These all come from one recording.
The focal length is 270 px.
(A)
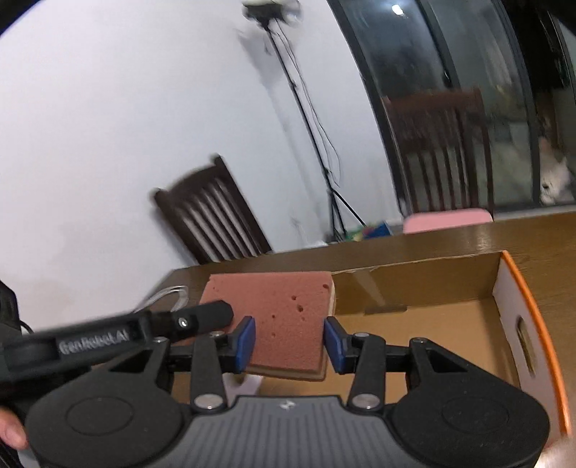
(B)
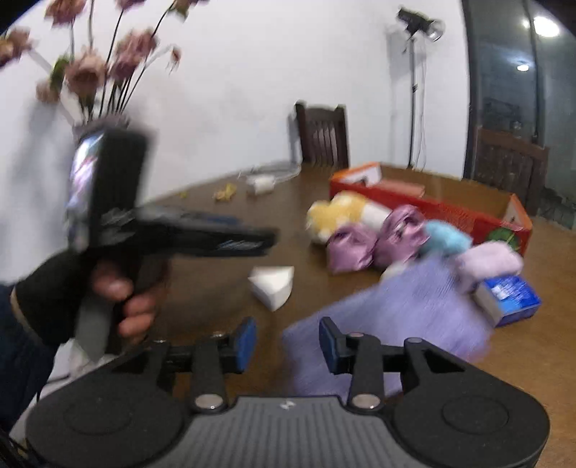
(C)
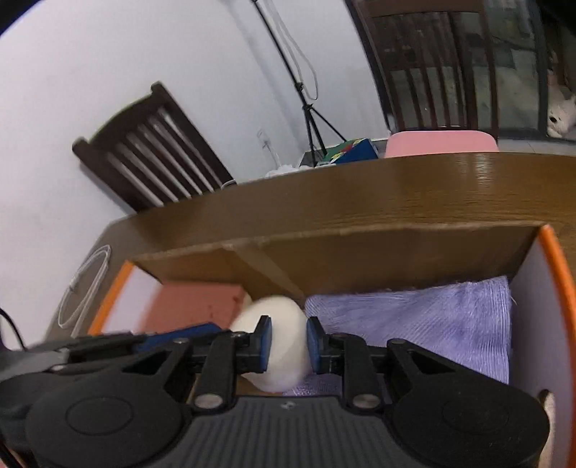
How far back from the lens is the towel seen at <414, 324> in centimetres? The depth is 13 cm.
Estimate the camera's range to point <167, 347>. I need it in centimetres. The depth is 8 cm.
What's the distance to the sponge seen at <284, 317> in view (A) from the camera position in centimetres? 15 cm or so.
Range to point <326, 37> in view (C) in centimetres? It's 105 cm away.
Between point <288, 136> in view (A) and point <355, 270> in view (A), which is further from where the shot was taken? Point <288, 136> in view (A), I'd say.
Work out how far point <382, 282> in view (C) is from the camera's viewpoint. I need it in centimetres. Depth: 15 cm.
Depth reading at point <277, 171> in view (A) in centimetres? It's 148 cm away.
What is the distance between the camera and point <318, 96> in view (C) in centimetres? Estimated at 135 cm.
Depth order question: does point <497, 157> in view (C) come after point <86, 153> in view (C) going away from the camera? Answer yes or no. No
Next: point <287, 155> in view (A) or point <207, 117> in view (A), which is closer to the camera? That would be point <207, 117> in view (A).
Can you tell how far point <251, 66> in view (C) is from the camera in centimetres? Around 119 cm.
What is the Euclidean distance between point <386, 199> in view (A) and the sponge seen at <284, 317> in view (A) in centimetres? My estimate is 177 cm.
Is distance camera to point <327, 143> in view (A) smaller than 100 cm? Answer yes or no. No
